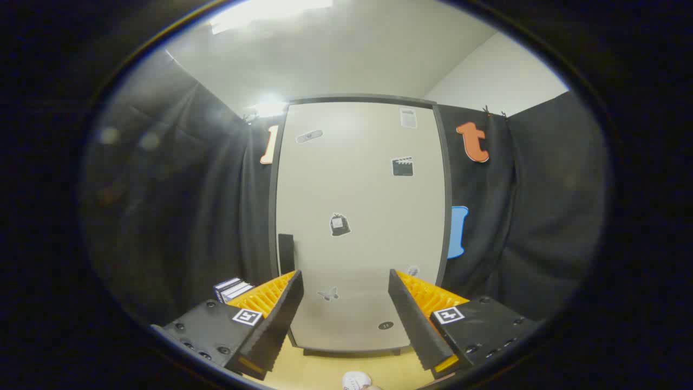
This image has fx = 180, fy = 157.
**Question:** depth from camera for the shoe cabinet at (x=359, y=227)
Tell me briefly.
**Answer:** Roughly 335 millimetres.

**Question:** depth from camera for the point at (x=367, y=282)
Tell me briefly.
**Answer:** Roughly 331 millimetres.

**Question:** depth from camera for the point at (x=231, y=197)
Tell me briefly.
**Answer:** Roughly 904 millimetres.

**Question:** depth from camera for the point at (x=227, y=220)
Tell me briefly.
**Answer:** Roughly 860 millimetres.

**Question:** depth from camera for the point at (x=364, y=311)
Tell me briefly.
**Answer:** Roughly 329 millimetres.

